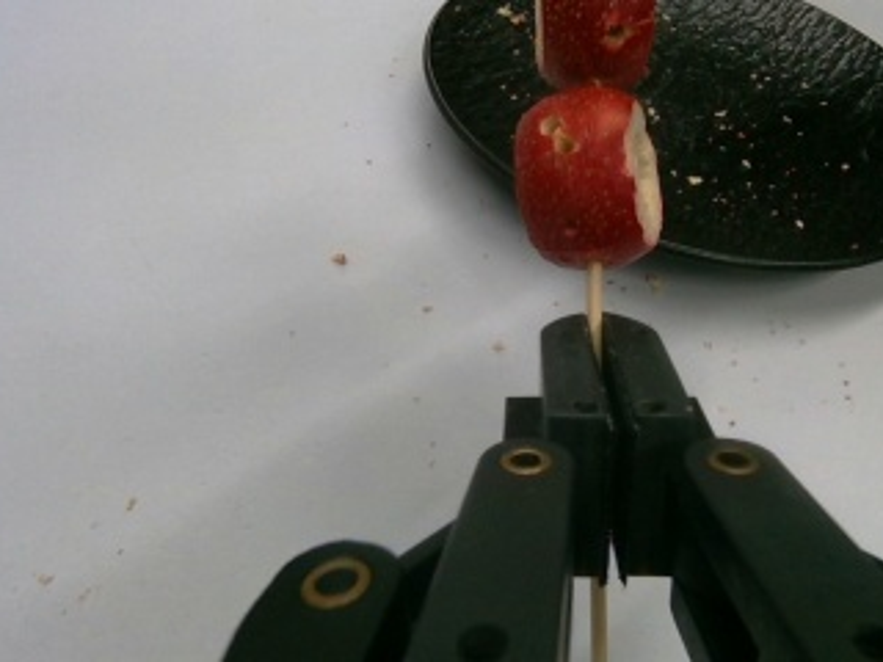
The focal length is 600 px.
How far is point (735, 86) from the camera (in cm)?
25.9
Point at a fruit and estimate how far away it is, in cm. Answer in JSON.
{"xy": [586, 172], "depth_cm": 8.8}
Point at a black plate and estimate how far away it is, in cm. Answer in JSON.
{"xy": [801, 131], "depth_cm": 24.2}
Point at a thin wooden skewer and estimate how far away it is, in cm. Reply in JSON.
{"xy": [600, 630], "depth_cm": 9.0}
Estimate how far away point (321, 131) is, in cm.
21.7
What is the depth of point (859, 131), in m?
0.242
